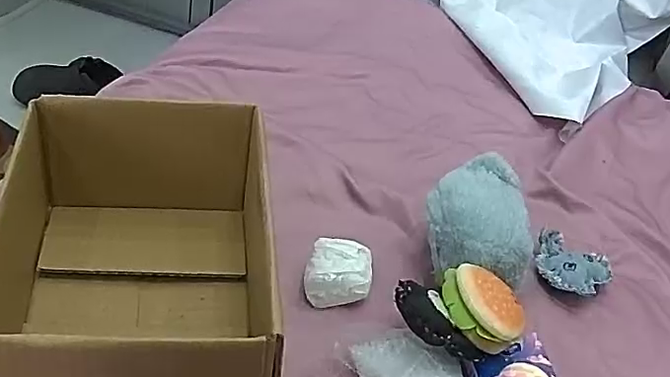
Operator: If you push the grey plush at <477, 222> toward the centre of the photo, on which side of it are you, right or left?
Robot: right
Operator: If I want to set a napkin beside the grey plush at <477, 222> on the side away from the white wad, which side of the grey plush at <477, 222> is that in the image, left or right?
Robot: right
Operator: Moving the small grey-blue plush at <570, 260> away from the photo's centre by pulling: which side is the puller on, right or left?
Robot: right
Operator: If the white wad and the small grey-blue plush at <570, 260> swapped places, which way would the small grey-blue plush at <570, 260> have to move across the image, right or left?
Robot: left
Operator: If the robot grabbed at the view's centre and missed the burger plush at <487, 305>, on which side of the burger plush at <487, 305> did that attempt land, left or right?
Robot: left
